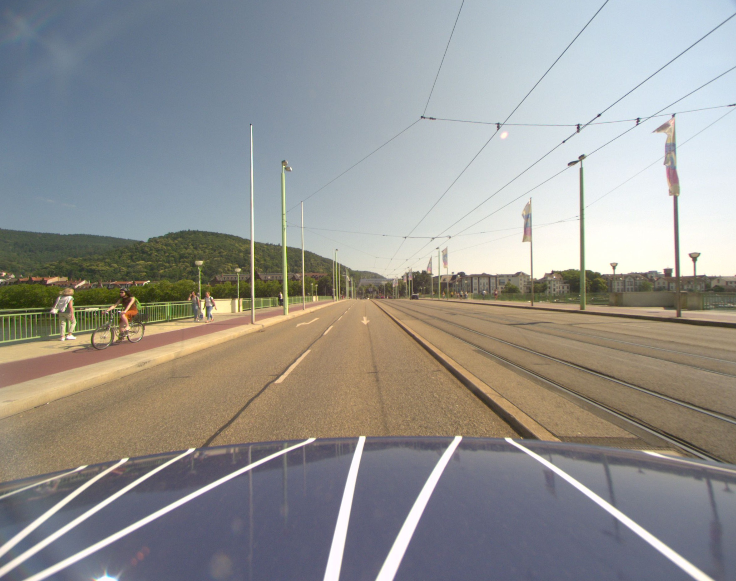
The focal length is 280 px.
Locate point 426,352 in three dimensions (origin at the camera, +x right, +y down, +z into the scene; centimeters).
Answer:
(150, 161, 742)

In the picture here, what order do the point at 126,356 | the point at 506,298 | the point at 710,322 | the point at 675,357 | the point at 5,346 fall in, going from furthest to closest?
the point at 506,298, the point at 710,322, the point at 5,346, the point at 126,356, the point at 675,357

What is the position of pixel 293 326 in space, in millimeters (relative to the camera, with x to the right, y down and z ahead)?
(-4066, 1947, 15264)

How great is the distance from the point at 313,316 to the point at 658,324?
1998 cm

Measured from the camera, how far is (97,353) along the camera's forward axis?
7352mm

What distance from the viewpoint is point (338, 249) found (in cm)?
5790

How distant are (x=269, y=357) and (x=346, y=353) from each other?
213cm

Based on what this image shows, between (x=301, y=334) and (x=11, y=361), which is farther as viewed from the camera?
(x=301, y=334)

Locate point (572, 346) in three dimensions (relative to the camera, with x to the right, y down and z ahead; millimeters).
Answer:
(5643, 1558, 7987)

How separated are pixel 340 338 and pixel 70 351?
312 inches

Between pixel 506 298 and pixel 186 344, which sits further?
pixel 506 298

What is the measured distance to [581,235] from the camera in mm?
20244

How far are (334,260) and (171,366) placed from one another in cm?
4608

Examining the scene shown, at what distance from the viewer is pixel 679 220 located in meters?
14.2

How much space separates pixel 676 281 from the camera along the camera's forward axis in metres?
14.2

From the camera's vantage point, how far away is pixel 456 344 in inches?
331

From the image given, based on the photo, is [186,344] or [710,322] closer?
[186,344]

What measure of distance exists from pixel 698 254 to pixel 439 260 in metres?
41.8

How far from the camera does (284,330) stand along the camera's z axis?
535 inches

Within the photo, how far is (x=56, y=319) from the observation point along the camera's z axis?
8914 millimetres

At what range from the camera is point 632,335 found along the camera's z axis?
33.8ft

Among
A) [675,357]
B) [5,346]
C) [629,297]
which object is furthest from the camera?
[629,297]

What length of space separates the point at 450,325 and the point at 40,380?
12907mm
